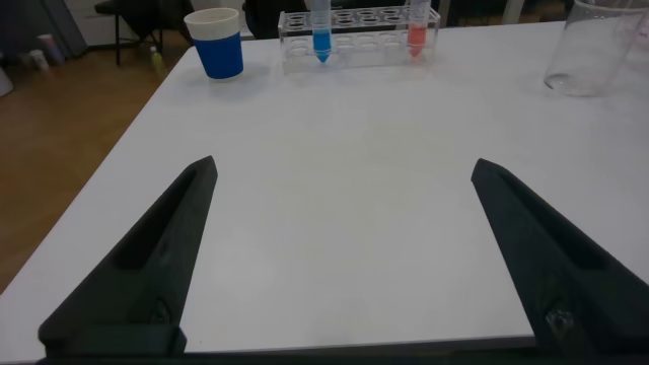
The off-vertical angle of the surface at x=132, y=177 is 90°.
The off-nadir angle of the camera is 47°.
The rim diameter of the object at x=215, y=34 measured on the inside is 6.7 centimeters.
